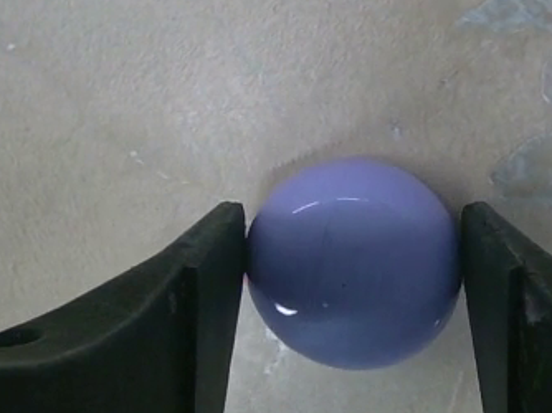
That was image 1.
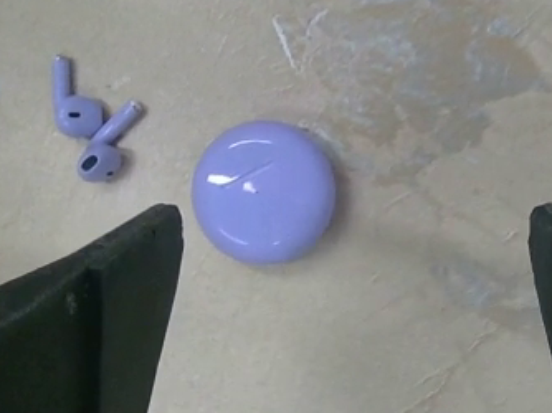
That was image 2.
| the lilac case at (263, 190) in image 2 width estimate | 49 millimeters |
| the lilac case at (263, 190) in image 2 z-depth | 219 millimeters |
